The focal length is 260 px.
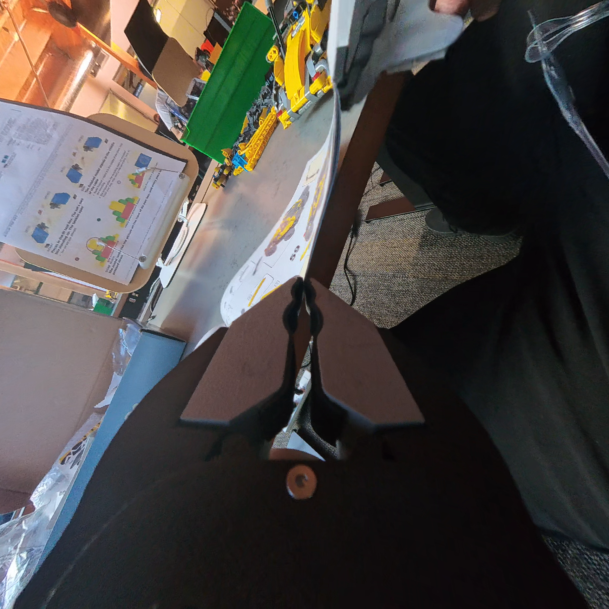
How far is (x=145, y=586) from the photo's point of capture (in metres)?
0.04

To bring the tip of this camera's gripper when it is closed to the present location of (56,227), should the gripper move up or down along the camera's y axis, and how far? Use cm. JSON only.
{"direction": "up", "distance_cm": 13.1}

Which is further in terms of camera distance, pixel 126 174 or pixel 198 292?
pixel 126 174

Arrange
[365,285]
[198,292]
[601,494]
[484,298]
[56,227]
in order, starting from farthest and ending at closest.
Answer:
[365,285] → [56,227] → [198,292] → [484,298] → [601,494]

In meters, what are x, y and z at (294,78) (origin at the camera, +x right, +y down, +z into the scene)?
(-0.010, -0.226, 0.255)

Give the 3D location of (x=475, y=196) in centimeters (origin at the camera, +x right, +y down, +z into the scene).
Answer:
(33.6, -21.3, 50.1)

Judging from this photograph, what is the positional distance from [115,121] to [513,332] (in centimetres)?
75.7

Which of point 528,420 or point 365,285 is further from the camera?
point 365,285

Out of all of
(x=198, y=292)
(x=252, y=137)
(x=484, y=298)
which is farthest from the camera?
(x=252, y=137)

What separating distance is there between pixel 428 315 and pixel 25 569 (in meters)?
0.52

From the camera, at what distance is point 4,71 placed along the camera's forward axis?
4.29 m

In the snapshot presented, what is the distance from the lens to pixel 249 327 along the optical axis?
0.312 feet

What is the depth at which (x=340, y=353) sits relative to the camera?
84 mm

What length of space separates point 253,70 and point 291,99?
39.1cm

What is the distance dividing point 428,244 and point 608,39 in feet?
2.70

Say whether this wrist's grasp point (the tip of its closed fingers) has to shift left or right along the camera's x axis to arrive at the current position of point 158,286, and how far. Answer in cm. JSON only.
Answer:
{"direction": "left", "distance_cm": 39.4}

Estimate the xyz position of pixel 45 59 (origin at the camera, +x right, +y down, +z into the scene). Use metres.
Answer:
(-4.741, -4.485, 4.683)

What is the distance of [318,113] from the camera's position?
27.7 centimetres

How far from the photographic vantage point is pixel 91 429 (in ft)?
1.34

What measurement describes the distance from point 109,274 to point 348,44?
54.5 cm

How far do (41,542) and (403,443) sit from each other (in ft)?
1.61

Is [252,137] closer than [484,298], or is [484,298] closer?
[484,298]

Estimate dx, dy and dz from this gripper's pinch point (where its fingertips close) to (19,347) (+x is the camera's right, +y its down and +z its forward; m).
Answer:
(-0.480, 0.087, 0.278)

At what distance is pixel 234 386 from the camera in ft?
0.24

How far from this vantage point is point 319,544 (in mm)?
42

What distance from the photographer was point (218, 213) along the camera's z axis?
48.1 cm

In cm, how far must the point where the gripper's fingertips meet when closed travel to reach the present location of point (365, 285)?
94.5
